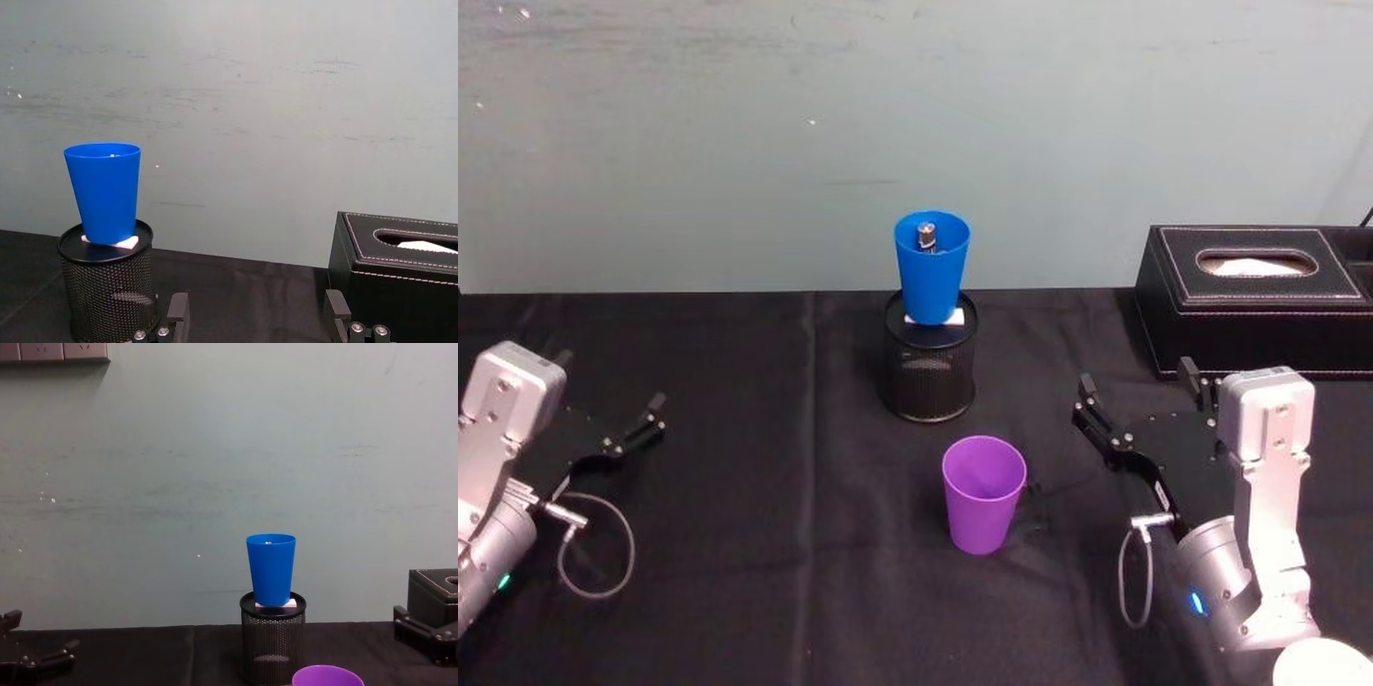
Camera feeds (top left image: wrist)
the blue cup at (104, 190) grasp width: 5.1 cm
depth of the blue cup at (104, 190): 26.7 cm
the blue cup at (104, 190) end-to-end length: 9.5 cm
